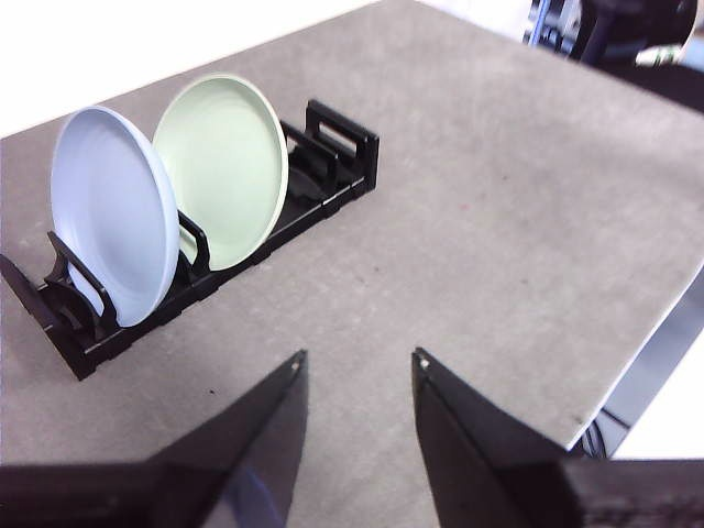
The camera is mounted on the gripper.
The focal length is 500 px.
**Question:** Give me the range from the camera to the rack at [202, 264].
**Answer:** That's 511 mm.

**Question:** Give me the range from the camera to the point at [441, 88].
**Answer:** That's 836 mm.

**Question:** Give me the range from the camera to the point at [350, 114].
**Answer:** That's 774 mm.

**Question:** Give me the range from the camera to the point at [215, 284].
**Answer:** That's 528 mm.

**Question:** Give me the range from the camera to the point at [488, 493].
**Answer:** That's 79 mm.

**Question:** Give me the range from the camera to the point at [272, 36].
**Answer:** That's 943 mm.

